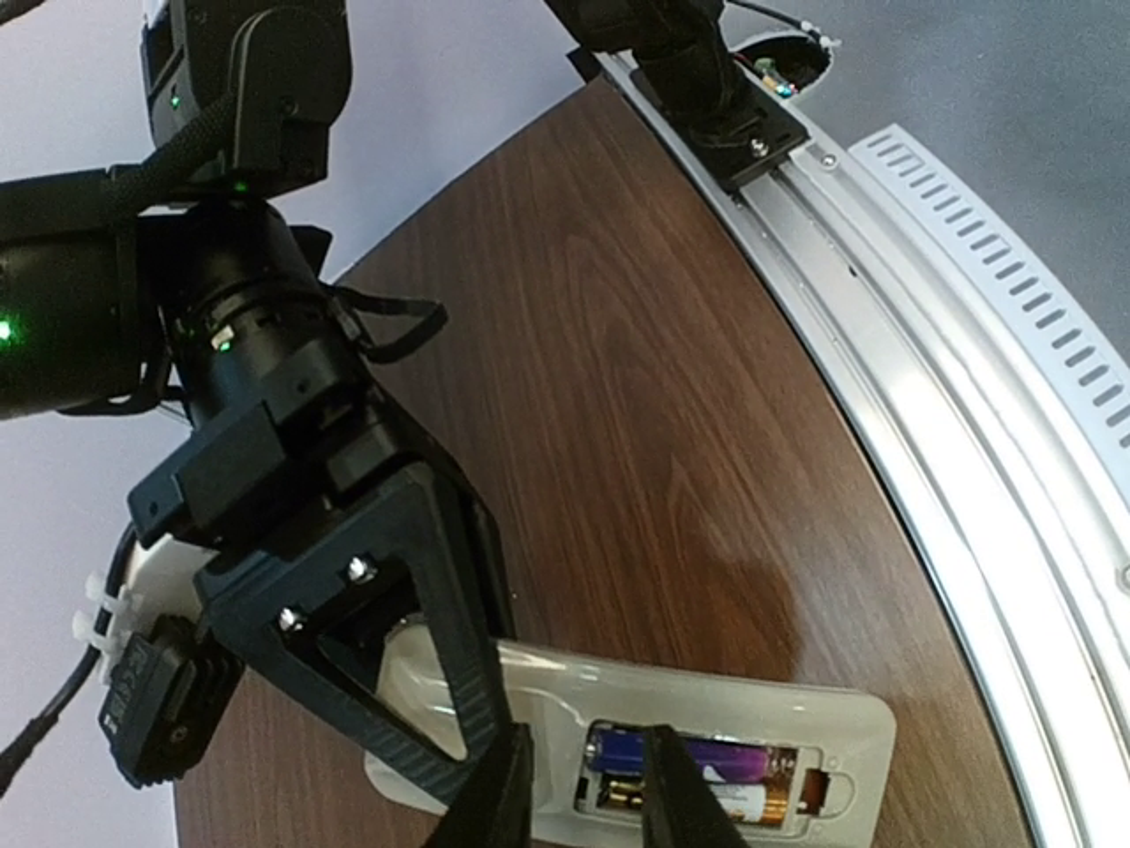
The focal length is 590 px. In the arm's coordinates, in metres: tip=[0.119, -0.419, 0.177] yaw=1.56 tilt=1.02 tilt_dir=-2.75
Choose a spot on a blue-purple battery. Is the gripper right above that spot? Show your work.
Blue-purple battery: at (613, 749)
Going straight down, the gripper lands at: (800, 723)
Offset right in the picture ≈ -0.013 m
Offset up in the picture ≈ -0.001 m
Picture right, in the arm's axes = (cos(yaw), sin(yaw)) = (cos(1.56), sin(1.56)) = (0.011, 1.000)
Picture up, in the arm's axes = (-sin(yaw), cos(yaw)) = (-1.000, 0.011)
Move = offset right × picture right + offset up × picture up = -0.013 × (0.011, 1.000) + (-0.001) × (-1.000, 0.011) = (0.001, -0.013) m
New position = tip + move = (0.119, -0.419) + (0.001, -0.013) = (0.120, -0.432) m
Distance to move = √(0.001² + (-0.013)²) = 0.013 m
Lined up (within 0.02 m)? 0.013 < 0.02, so yes
